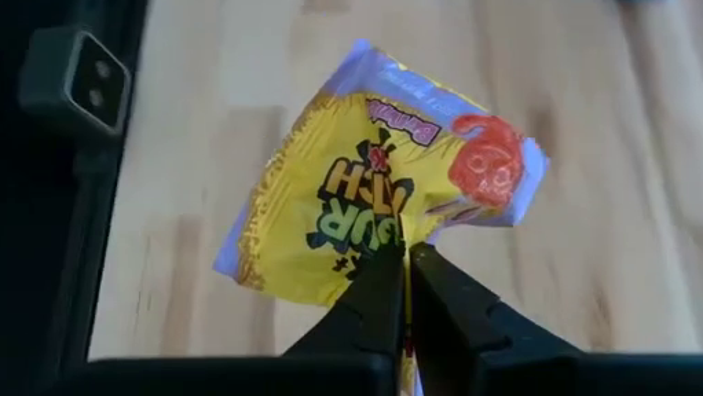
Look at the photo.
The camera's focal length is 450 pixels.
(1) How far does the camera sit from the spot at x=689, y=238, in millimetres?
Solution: Roughly 240 millimetres.
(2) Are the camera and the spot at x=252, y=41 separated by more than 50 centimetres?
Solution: no
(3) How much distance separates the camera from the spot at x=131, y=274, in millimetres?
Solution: 243 millimetres, roughly.
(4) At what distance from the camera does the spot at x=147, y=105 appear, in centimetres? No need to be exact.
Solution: Around 28 centimetres.
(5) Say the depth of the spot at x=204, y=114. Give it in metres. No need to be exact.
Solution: 0.27 metres from the camera.
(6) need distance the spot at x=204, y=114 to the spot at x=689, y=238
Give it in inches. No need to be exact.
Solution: roughly 11 inches
